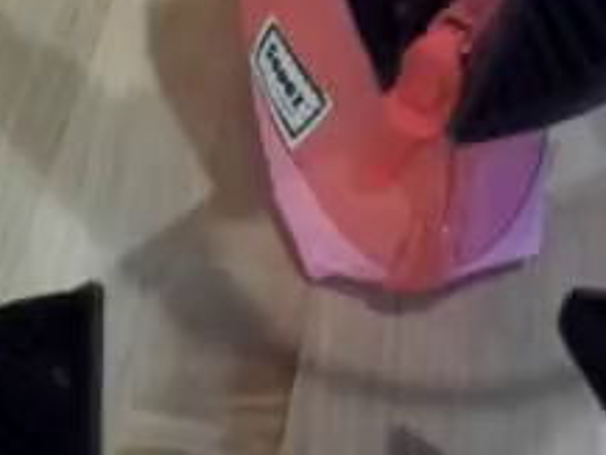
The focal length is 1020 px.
sensor-to-small white label at 291,79 distance:
313 mm
Euclidean distance the small white label at 291,79 to point 481,171:
62 mm
point 356,182 ↔ point 437,216 distance:
25 mm
point 437,216 depth from viewpoint:
297 mm
point 266,403 camera depth:
304 mm
point 182,205 depth estimate:
331 mm
point 249,260 z-depth:
326 mm
lens-to-point 481,171 distance:
293 mm
